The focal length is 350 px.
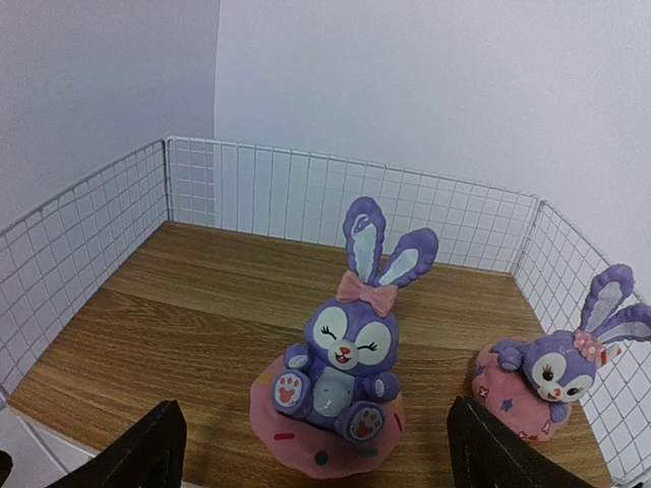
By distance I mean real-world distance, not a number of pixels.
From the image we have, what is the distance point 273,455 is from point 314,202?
0.544 metres

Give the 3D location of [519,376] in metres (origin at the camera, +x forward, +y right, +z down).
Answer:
(0.126, 0.086, 0.057)

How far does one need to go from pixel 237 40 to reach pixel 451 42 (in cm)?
40.5

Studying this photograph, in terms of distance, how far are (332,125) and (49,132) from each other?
0.460m

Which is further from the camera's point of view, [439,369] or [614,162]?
[614,162]

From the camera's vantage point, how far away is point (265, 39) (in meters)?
0.554

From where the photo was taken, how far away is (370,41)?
0.457 m

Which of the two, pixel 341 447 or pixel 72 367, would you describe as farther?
pixel 72 367

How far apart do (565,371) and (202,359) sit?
0.159m

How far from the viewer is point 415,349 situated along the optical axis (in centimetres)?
18.0

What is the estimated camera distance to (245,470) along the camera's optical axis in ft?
0.366

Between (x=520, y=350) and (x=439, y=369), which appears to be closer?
(x=520, y=350)

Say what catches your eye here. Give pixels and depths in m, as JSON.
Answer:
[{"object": "top board", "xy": [193, 305], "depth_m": 0.186}]

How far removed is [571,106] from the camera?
33.7 cm

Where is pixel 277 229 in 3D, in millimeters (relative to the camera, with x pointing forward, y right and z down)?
(715, -84, -32)

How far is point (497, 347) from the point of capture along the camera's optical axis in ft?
0.503

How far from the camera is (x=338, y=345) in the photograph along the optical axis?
0.398 ft

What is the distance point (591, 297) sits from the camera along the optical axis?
0.328 ft
